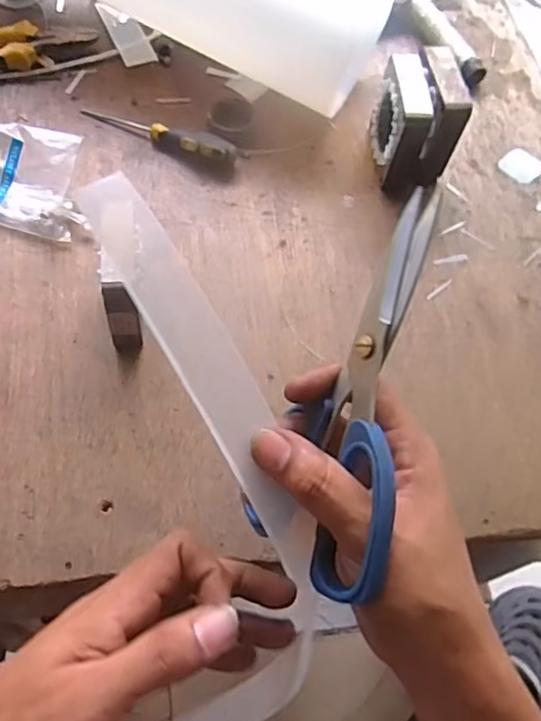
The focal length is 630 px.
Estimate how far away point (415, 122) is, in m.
0.468
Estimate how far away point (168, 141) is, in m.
0.516
